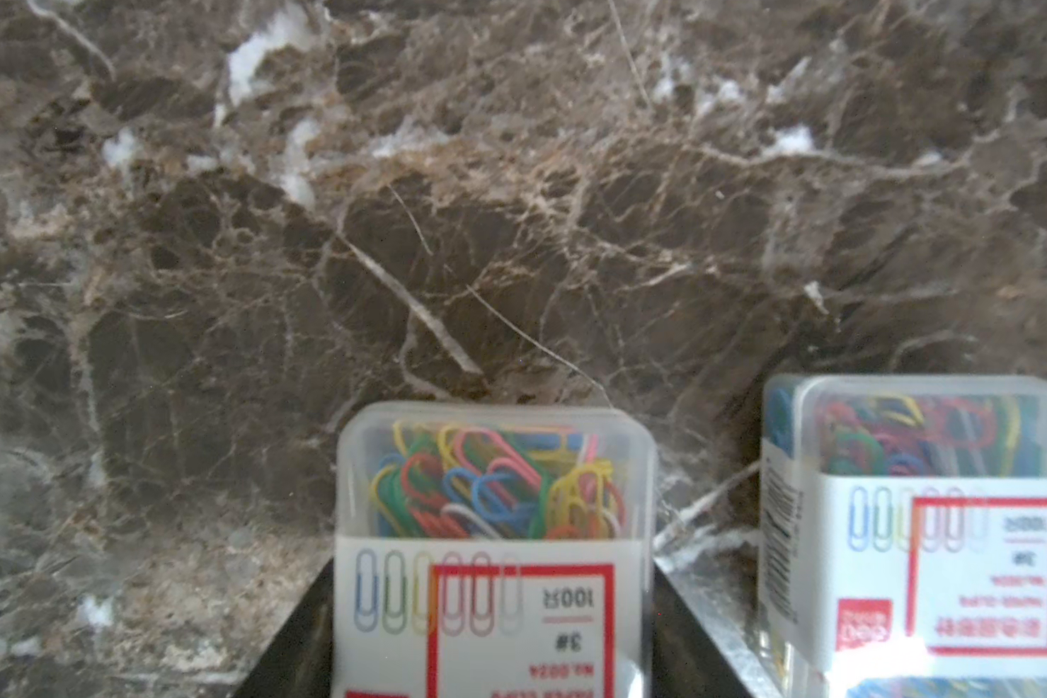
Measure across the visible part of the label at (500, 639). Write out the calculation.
True size ≈ 4.7 cm
Opposite edges: (335, 638), (641, 641)
Size in the image = √((641 − 335)² + (641 − 638)²) = 306 px
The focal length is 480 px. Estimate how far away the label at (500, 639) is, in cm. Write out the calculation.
Distance = focal length × true size / size in the image = 480 × 4.7 / 306 = 7.4 cm
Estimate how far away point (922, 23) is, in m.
0.110
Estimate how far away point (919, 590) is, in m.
0.087
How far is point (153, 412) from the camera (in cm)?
11.4
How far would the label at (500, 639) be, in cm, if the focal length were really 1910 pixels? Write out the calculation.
Distance = focal length × true size / size in the image = 1910 × 4.7 / 306 = 29.3 cm
